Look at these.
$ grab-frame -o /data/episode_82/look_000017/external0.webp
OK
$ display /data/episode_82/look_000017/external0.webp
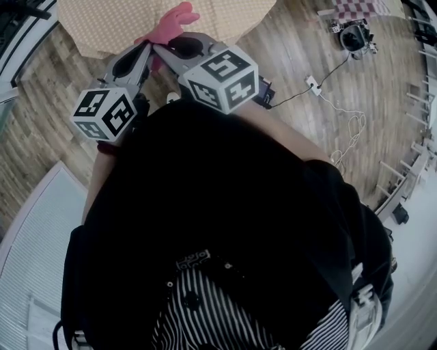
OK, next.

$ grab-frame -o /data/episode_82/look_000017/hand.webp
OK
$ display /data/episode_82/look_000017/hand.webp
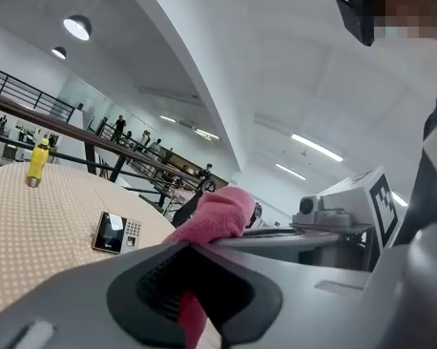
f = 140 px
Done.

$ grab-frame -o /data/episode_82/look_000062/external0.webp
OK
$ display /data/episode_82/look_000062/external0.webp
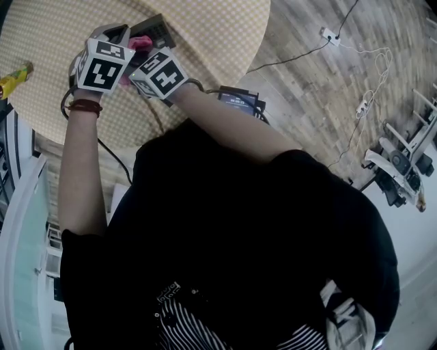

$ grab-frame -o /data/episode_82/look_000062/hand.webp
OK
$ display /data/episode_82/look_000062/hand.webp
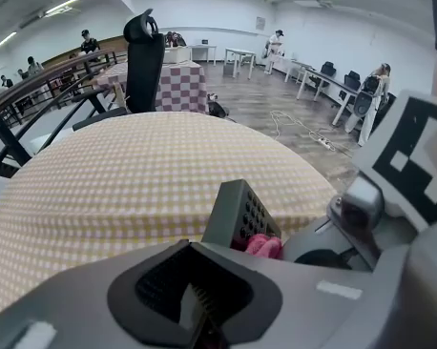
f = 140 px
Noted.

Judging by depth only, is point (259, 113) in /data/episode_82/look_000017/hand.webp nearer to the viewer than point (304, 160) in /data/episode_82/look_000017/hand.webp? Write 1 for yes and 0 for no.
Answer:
1
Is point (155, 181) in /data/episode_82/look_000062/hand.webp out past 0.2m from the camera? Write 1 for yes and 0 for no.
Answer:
1
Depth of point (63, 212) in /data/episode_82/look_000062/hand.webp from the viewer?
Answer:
From where the picture was taken, point (63, 212) in /data/episode_82/look_000062/hand.webp is about 0.19m away.
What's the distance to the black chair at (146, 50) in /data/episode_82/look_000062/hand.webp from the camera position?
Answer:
The black chair at (146, 50) in /data/episode_82/look_000062/hand.webp is at a depth of 0.60m.
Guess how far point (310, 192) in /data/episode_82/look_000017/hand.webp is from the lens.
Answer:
The estimated depth of point (310, 192) in /data/episode_82/look_000017/hand.webp from the camera is 7.04m.
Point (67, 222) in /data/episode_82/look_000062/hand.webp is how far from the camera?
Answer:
From where the picture was taken, point (67, 222) in /data/episode_82/look_000062/hand.webp is about 0.18m away.
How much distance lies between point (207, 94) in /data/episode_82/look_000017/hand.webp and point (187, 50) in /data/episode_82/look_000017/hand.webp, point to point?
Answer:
The distance of point (207, 94) in /data/episode_82/look_000017/hand.webp from point (187, 50) in /data/episode_82/look_000017/hand.webp is about 0.87m.
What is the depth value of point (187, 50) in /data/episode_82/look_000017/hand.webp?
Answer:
The distance between the lens and point (187, 50) in /data/episode_82/look_000017/hand.webp is 1.33m.
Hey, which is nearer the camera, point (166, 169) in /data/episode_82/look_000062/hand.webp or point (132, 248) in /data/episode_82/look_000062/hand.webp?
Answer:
Between point (132, 248) in /data/episode_82/look_000062/hand.webp and point (166, 169) in /data/episode_82/look_000062/hand.webp, the nearer to the camera turns out to be point (132, 248) in /data/episode_82/look_000062/hand.webp.
